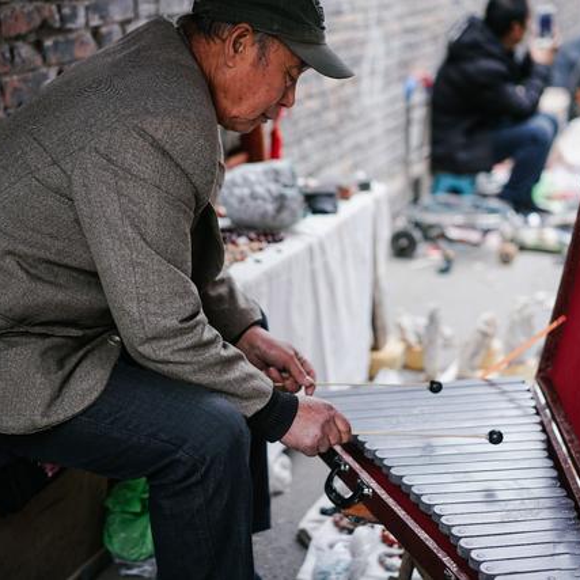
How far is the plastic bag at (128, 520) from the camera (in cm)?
311.5
